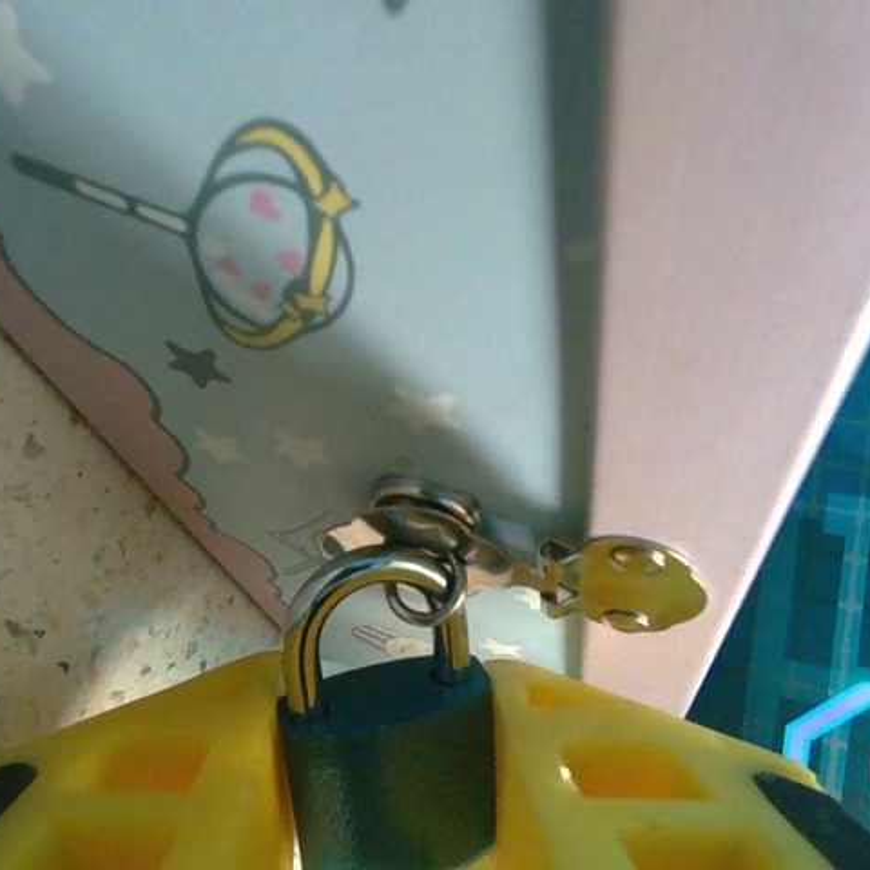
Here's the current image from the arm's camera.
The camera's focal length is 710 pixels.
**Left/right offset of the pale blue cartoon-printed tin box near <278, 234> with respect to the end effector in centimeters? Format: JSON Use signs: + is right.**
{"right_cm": -0.9}

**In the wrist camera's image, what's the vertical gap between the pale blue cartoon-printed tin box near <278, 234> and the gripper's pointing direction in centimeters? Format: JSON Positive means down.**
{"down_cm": -6.2}

